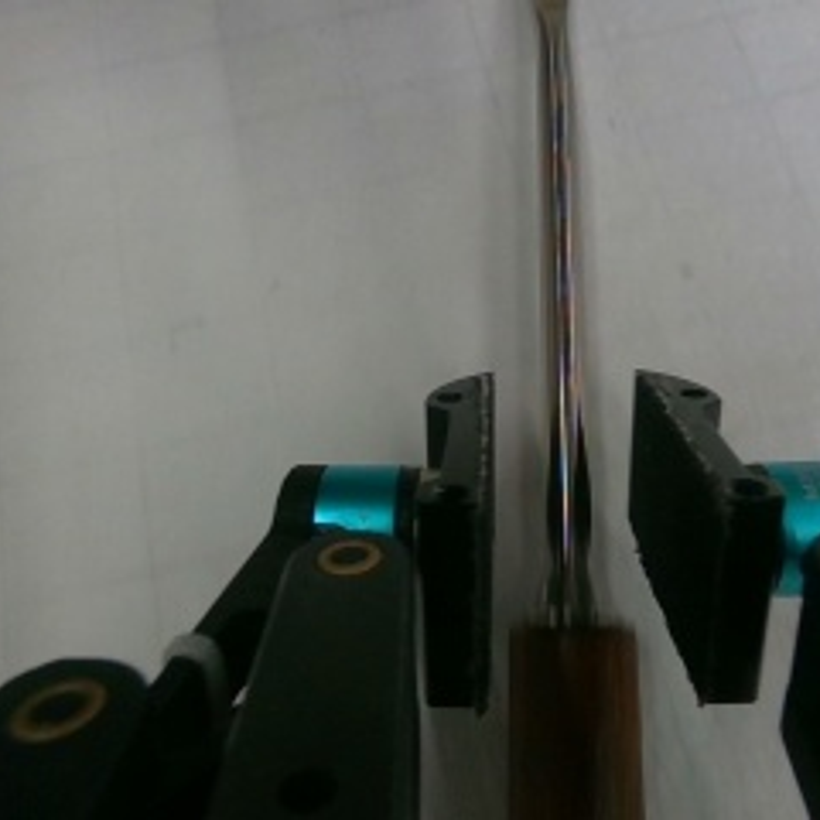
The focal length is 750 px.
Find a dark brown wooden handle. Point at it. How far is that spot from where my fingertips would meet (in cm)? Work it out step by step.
Where the fingertips would meet: pixel (546, 452), depth ≈ 11.2 cm
Dark brown wooden handle: pixel (575, 780), depth ≈ 8.7 cm
Forward = object depth − fingertip depth = 8.7 − 11.2 = -2.5 cm
Right of the fingertips ≈ 0.2 cm
Down from the fingertips ≈ 3.7 cm
Total distance = √(forward² + right² + down²) = √((-2.5)² + 0.2² + 3.7²) = 4.5 cm
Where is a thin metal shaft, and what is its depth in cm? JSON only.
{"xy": [565, 596], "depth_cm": 10.6}
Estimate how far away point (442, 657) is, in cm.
7.4
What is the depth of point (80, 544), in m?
0.116
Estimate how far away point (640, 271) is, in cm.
12.6
